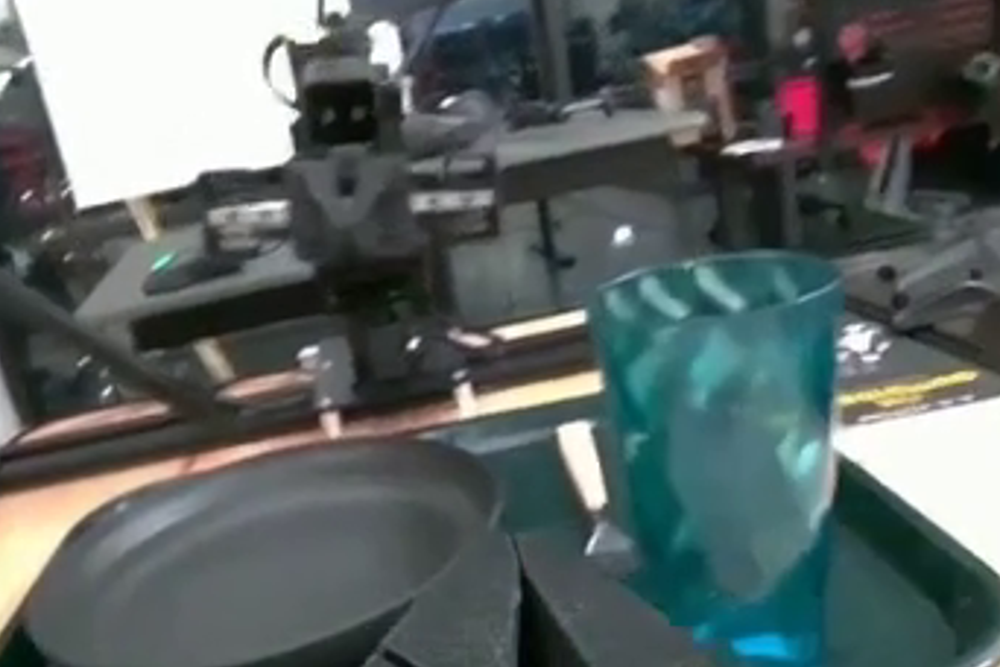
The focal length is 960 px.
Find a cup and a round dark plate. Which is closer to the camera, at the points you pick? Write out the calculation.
Cup: pixel (714, 326), depth ≈ 30.6 cm
Round dark plate: pixel (226, 583), depth ≈ 53.1 cm
Compare the depths: 30.6 < 53.1
Closer: cup
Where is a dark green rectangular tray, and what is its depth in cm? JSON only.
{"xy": [922, 607], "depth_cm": 40.4}
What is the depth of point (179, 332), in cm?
102.9
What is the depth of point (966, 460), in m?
0.511
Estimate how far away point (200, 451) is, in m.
0.761
